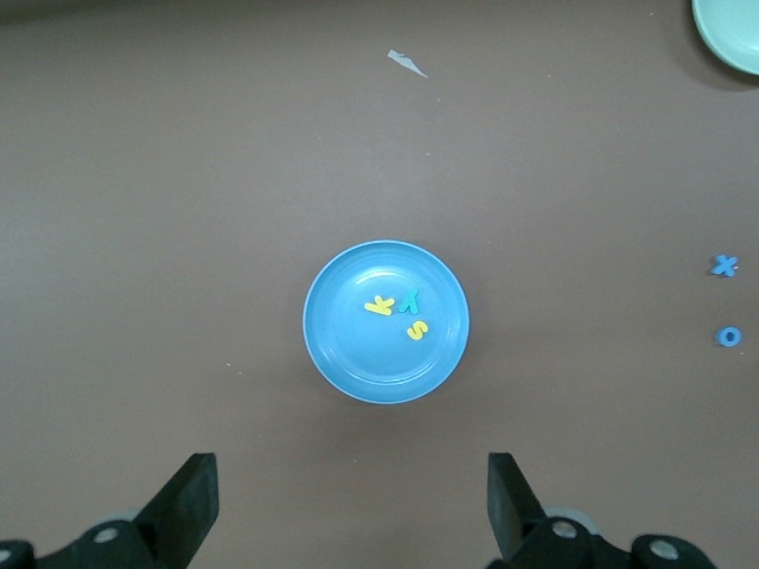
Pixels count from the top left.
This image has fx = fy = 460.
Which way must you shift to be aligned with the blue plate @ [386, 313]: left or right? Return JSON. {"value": "right"}
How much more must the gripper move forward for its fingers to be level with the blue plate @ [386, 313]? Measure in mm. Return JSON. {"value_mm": 399}
